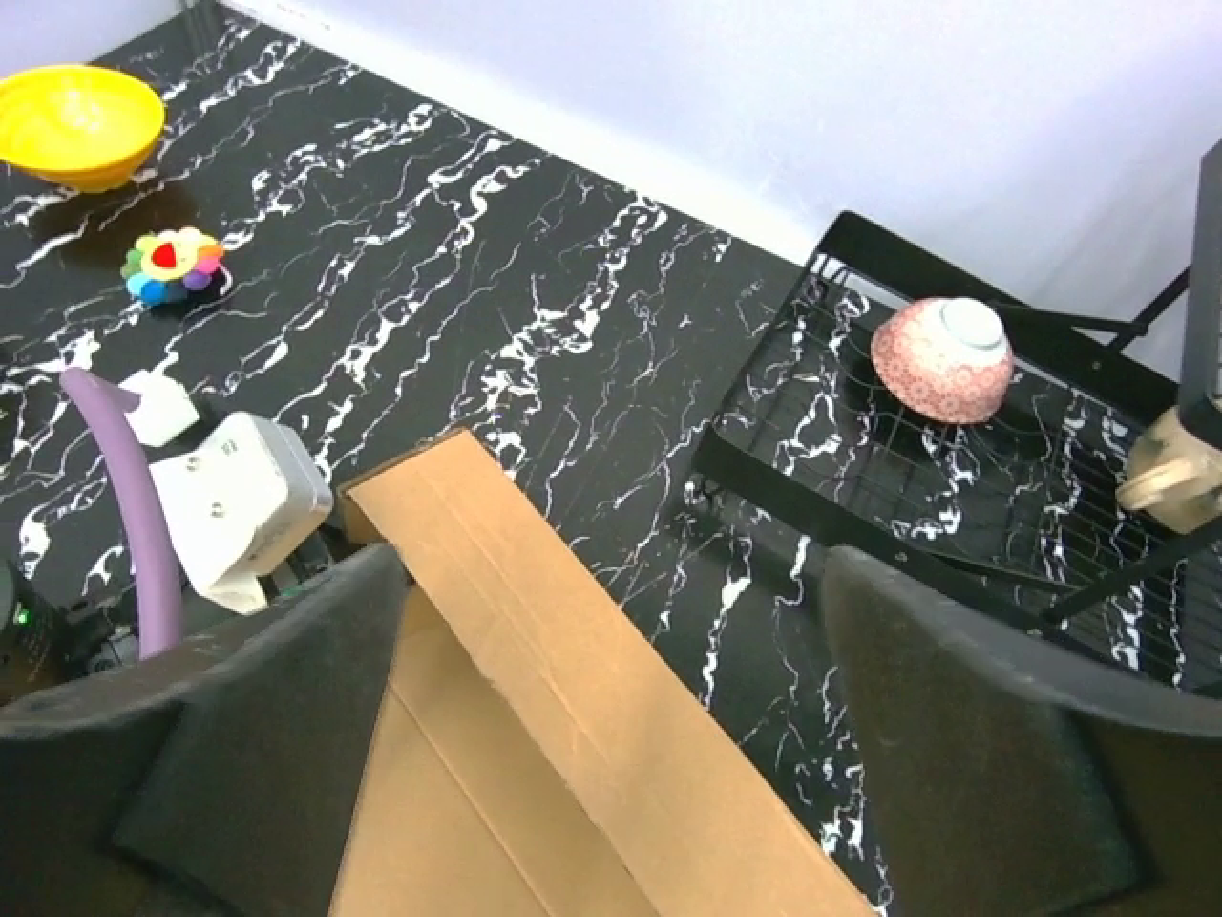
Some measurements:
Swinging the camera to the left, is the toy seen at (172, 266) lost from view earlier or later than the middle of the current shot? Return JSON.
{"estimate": "later"}
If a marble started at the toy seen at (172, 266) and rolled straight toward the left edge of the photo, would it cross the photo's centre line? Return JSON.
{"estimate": "no"}
